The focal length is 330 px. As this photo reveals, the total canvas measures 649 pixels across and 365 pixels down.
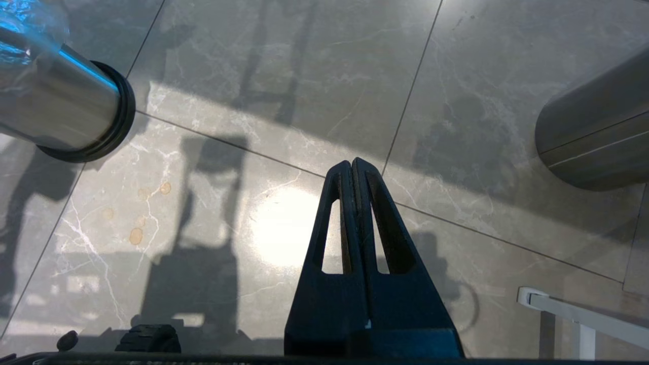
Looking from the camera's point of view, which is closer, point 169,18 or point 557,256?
point 557,256

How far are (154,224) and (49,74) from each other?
12.33 inches

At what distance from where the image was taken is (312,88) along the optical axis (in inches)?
27.43

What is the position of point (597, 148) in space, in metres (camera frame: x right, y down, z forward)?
(0.465, -0.067, 0.544)

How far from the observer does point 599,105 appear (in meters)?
0.526

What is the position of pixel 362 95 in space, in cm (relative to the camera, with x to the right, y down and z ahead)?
(7.9, -19.7, 69.1)

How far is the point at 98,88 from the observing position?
61.2 centimetres

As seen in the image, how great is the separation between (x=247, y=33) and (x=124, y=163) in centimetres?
39.0

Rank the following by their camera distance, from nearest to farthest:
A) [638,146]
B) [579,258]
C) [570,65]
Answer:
[638,146] → [579,258] → [570,65]

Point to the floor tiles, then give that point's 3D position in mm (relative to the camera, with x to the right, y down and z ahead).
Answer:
[284, 126], at (-87, -129, 686)

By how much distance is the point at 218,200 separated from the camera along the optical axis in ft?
2.188

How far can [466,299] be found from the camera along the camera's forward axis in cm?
61.7

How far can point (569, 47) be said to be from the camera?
2.268 feet

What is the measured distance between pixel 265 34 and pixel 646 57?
0.666 m

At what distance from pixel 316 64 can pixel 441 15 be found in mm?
302

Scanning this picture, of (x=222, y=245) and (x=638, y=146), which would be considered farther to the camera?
(x=222, y=245)

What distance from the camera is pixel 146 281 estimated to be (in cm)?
64.8

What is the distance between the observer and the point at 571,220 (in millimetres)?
636
